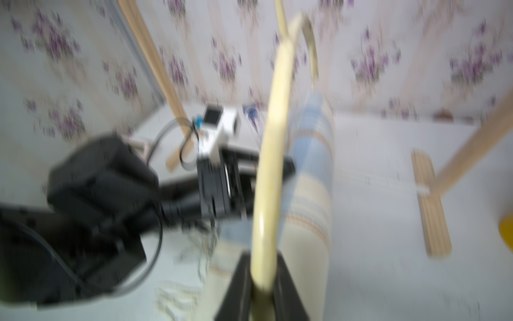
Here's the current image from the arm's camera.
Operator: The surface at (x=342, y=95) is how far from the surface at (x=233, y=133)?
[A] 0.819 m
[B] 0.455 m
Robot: B
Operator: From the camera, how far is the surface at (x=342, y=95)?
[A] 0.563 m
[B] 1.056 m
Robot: A
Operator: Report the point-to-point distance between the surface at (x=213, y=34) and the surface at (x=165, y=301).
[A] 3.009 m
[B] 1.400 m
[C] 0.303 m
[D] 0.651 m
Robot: D
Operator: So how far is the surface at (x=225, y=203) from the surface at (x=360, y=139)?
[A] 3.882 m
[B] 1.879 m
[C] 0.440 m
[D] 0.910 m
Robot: C
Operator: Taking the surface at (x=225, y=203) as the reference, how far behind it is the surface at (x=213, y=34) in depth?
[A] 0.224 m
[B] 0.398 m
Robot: B
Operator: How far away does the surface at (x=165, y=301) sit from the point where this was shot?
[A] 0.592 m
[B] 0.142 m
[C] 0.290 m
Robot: C
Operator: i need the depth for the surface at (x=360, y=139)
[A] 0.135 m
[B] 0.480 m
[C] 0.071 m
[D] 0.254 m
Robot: B
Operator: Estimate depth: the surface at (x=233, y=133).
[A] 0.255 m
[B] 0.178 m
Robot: A
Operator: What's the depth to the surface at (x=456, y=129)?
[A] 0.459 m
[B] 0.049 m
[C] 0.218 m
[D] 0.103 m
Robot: A
